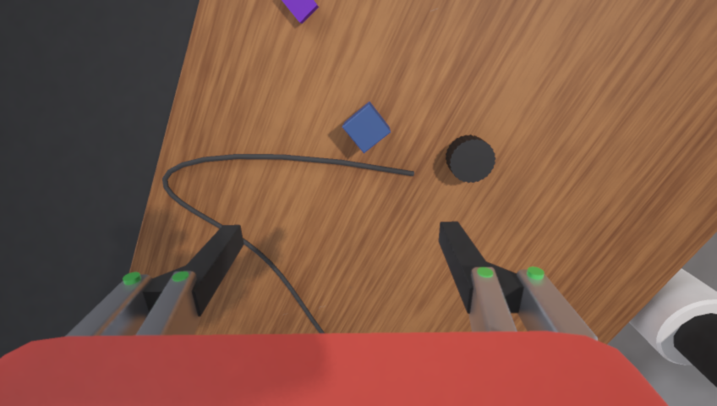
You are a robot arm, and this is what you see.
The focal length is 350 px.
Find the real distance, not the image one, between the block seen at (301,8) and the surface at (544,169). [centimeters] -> 26.7 cm.
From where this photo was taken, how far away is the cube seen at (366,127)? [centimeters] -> 30.3 cm.
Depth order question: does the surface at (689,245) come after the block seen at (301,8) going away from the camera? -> Yes.
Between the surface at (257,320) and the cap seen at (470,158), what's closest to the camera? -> The cap seen at (470,158).
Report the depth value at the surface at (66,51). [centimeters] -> 120.6 cm.
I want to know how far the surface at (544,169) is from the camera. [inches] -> 13.4 in.
